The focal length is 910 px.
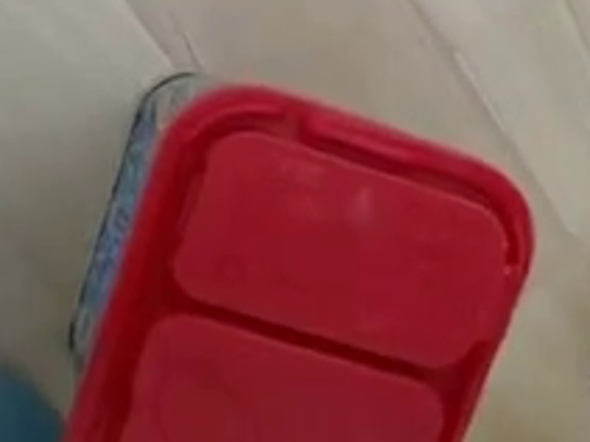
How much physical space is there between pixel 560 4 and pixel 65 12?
0.10 meters

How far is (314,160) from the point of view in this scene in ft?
0.34

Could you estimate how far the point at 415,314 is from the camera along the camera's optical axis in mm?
110

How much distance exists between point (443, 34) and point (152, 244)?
10.5 cm

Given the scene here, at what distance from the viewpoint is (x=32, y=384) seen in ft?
0.61

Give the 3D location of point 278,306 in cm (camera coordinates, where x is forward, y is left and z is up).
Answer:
(10.7, 0.2, -1.0)

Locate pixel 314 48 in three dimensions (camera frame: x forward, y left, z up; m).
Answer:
(0.184, -0.004, 0.035)

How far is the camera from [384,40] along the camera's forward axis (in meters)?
0.19

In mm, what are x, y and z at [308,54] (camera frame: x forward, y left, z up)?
(184, -2, 34)

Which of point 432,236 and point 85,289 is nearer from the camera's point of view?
point 432,236

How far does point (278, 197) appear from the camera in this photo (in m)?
0.10

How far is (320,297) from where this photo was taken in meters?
0.11

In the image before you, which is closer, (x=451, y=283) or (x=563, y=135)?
(x=451, y=283)

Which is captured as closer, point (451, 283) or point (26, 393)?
point (451, 283)

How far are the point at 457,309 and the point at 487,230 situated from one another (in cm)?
1.0

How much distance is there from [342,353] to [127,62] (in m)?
0.09

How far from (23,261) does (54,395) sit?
0.096 ft

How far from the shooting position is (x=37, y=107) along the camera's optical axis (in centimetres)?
17.5

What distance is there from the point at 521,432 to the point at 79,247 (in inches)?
4.17

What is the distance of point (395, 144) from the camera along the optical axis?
0.354 feet

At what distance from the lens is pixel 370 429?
11.2 centimetres
